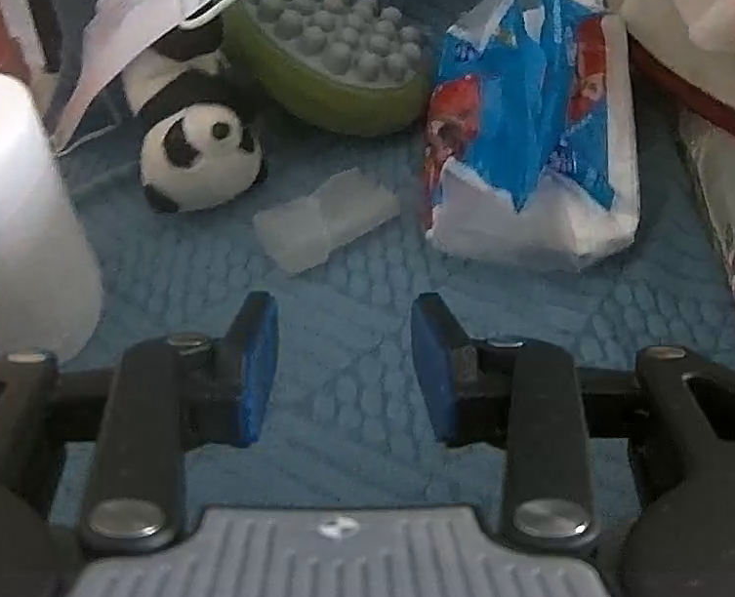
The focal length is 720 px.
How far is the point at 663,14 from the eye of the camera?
31.7 cm

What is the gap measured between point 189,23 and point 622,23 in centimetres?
22.5

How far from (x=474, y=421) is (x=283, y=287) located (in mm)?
227

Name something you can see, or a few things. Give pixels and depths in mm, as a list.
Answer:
- panda toy (204, 159): 319 mm

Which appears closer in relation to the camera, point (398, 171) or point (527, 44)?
point (527, 44)

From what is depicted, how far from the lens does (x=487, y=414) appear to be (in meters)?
0.100

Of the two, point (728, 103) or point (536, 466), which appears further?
point (728, 103)

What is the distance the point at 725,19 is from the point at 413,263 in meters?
0.169

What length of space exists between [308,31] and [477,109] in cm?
9.4

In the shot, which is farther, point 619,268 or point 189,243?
point 189,243

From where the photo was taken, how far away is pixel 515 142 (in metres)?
0.296

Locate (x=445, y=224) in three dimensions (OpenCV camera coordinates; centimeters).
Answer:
(3.3, -3.1, 30.6)

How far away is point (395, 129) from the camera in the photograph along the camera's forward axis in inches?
14.41

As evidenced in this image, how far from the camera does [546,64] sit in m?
0.300

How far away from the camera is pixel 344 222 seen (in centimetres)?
32.5

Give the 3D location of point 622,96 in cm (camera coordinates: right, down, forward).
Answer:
(12.5, -9.4, 32.6)

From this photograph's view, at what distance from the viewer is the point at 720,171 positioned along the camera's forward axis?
31.0cm

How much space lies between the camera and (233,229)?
1.131 feet
